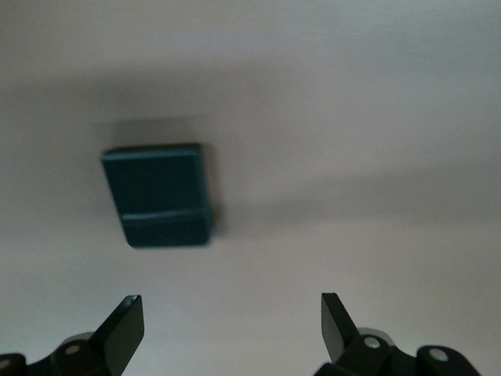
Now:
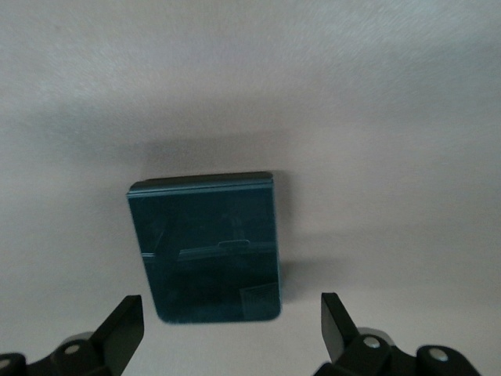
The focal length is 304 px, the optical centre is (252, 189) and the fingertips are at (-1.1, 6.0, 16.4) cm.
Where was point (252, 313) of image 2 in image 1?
[189, 240]
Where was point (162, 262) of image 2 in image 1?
[133, 211]
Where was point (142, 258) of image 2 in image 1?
[116, 206]
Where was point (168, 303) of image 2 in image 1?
[137, 238]
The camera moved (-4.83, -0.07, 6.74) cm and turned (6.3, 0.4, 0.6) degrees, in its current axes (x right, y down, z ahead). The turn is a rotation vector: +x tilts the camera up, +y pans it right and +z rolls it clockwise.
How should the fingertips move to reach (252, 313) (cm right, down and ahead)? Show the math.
Match in image 1: (189, 240)
Lens distortion: small
Corrected for the turn = (189, 240) rotated by (-6.3, -0.4, -0.6) degrees = (186, 276)
Parallax in x = 186 - 252 = -66 px
Pixels from centre = 186 - 252 = -66 px
Depth = (focal length * move right - pixels from centre * move ahead) / parallax = (304 * (-4.83) - (-66) * 6.74) / (-66) = (-1468.32 - (-444.84)) / (-66) = -1023.48 / (-66) = 15.5 cm
Right of the camera = (x - centre x) * depth / focal length = (252 - 252) * 15.5 / 304 = 0.0 cm
Down from the camera = (y - centre y) * depth / focal length = (313 - 189) * 15.5 / 304 = 6.3 cm
From the fingertips = (right, down, depth) - fingertips = (0.0, 6.3, 15.5) - (-1.1, 6.0, 16.4) = (1.1, 0.3, -0.9) cm
Between the fingers? yes
